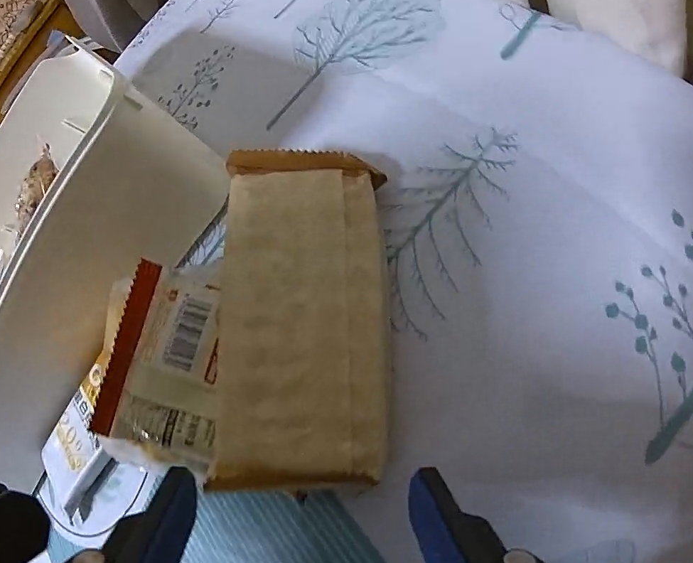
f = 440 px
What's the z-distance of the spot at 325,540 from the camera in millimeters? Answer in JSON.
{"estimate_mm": 137}
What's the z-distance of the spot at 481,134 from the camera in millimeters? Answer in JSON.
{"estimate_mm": 163}
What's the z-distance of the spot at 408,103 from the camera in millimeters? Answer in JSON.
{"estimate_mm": 184}
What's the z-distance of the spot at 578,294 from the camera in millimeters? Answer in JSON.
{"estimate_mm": 129}
